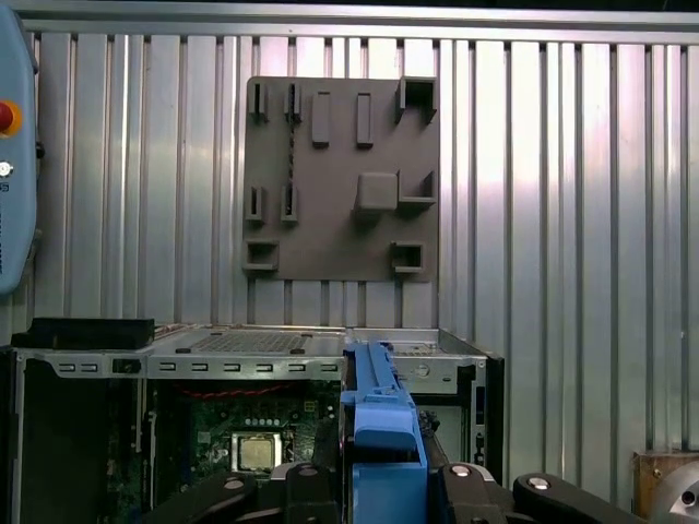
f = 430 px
distance the spot at pixel 30,463 and the spot at pixel 248,505
I need it in inches. Leave out the unit.
Answer:
11.9
Looking at this photo, what's the depth of the spot at pixel 206,391, in inches? Leave out the unit.
Answer:
11.9
Find the distance between the spot at pixel 46,368 and the camera. I need it in inches. Leave out the unit.
Answer:
12.7
